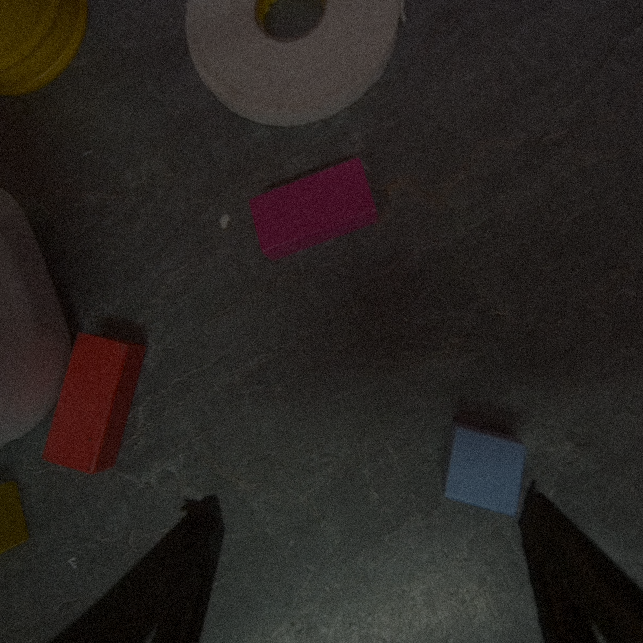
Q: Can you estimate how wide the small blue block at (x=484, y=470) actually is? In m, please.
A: Looks like 0.031 m.
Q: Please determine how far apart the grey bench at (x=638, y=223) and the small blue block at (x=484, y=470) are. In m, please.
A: Estimated: 0.133 m.
